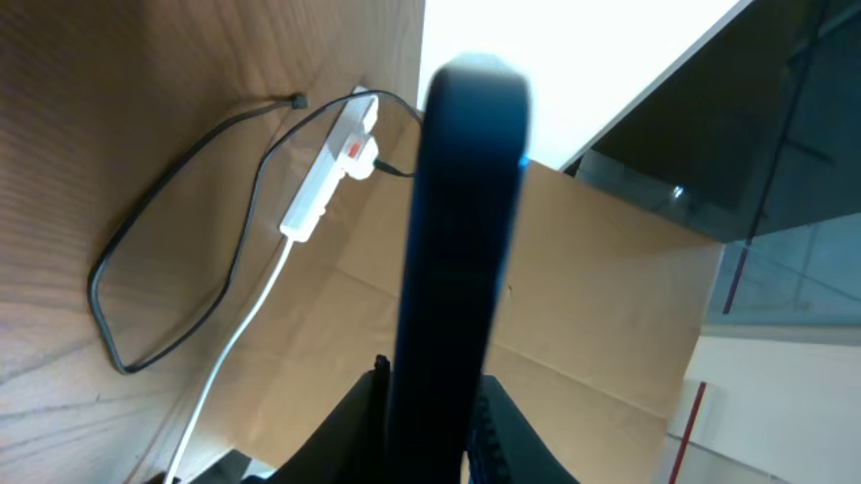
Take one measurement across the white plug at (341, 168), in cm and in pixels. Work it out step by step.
True span ≈ 20.0 cm
Edge pixels: (302, 240), (378, 101)
Span in the image = √((378 − 302)² + (240 − 101)²) = 158 px
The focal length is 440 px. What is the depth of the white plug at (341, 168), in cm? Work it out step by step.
Distance = focal length × true span / span in the image = 440 × 20.0 / 158 = 55.7 cm
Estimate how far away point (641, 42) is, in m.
0.553
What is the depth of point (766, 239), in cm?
272.7
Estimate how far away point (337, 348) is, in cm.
91.1
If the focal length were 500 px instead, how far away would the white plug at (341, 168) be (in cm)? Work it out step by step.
Distance = focal length × true span / span in the image = 500 × 20.0 / 158 = 63.3 cm
